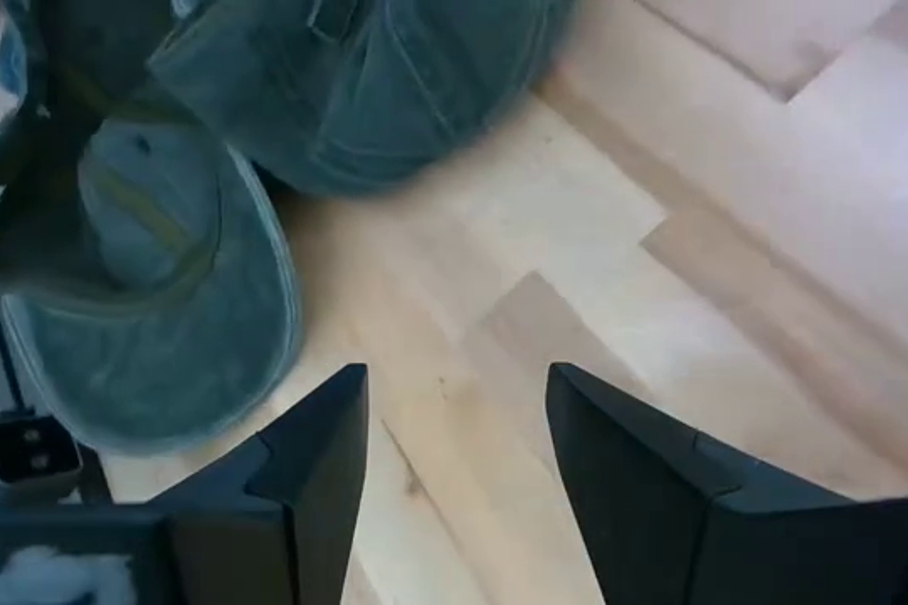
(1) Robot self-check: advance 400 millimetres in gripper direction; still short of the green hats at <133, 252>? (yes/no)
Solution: no
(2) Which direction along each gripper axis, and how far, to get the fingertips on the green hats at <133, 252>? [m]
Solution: left 0.174 metres; down 0.028 metres; forward 0.208 metres
